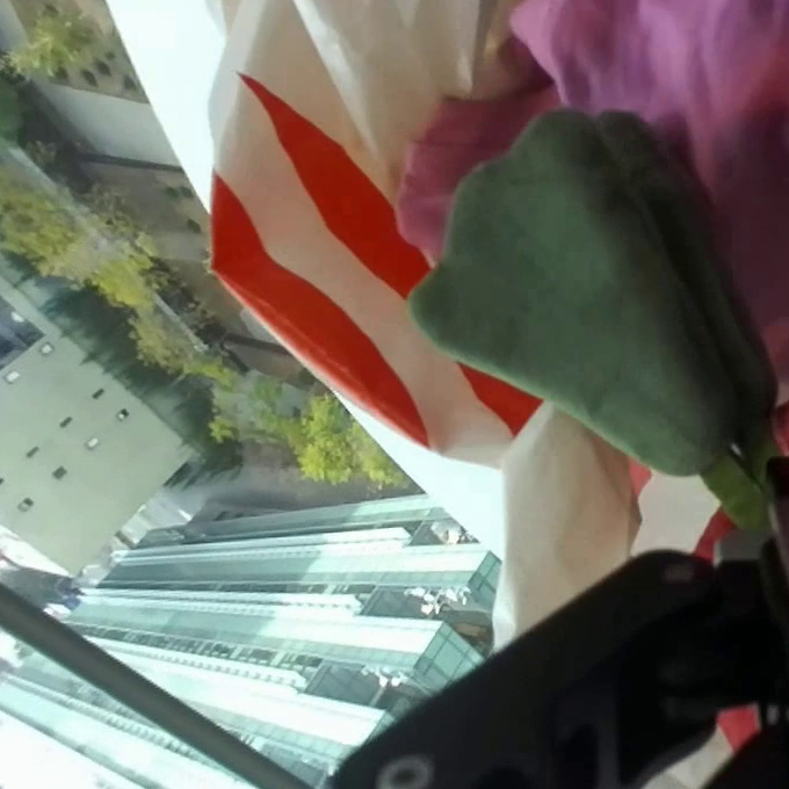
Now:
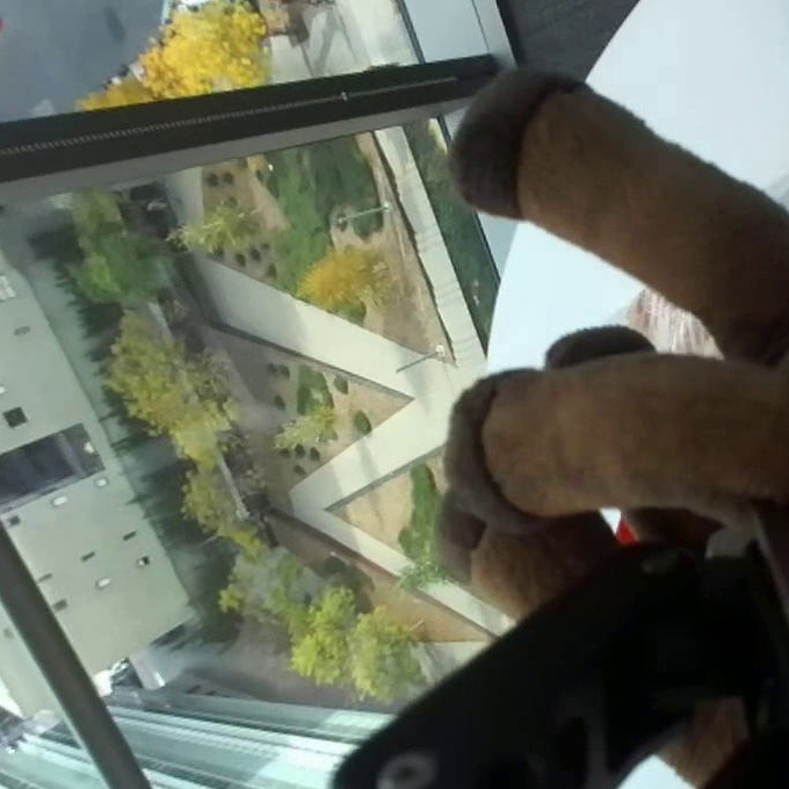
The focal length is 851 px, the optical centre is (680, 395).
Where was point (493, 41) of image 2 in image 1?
out of view
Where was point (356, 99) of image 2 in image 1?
out of view
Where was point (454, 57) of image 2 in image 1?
out of view
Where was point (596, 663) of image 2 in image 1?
on the gripper
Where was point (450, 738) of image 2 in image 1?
on the gripper
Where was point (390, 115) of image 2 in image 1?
out of view
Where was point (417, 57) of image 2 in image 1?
out of view
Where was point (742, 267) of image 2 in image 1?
out of view
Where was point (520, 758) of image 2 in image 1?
on the gripper
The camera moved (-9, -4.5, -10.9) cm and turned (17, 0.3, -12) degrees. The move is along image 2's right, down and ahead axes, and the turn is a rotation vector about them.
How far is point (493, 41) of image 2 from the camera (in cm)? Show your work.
In image 1: out of view, so can't triangulate
Depth by eye ≈ 143.6 cm
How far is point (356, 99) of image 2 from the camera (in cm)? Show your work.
In image 1: out of view, so can't triangulate
Depth by eye ≈ 123.5 cm
